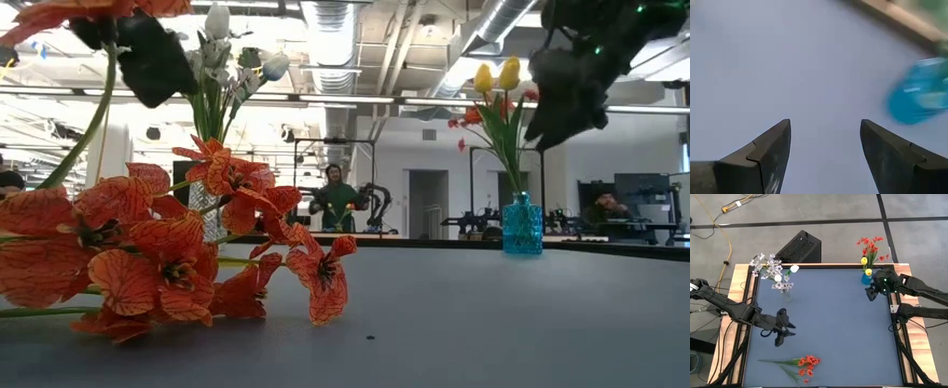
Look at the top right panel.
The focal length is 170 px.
| tool tip to the blue vase @ (924, 97) | 6 inches. |
